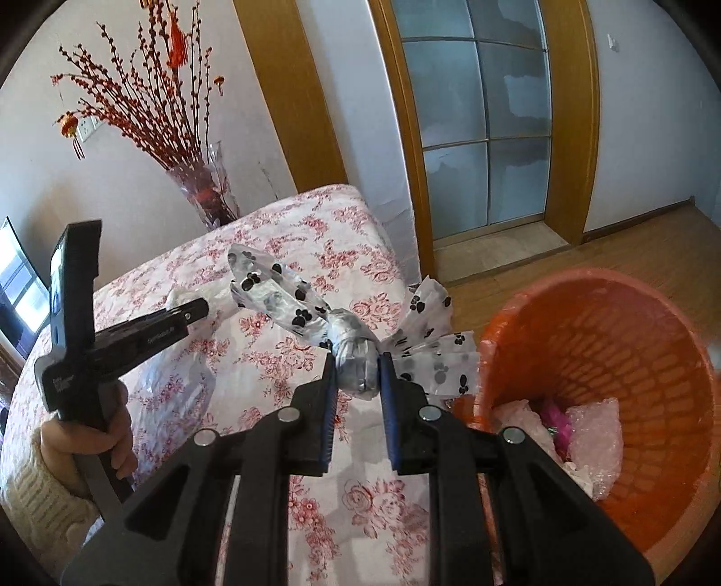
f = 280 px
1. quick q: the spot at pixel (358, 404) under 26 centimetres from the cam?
Yes.
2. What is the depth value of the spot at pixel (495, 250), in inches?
Approximately 53.2 inches.
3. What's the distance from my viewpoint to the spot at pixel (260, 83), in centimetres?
Approximately 57.0 centimetres.
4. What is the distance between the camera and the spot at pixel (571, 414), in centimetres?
Approximately 22.0 centimetres.
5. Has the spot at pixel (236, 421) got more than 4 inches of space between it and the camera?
Yes.
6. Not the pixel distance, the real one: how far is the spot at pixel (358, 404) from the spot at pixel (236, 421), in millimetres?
Approximately 94 millimetres.
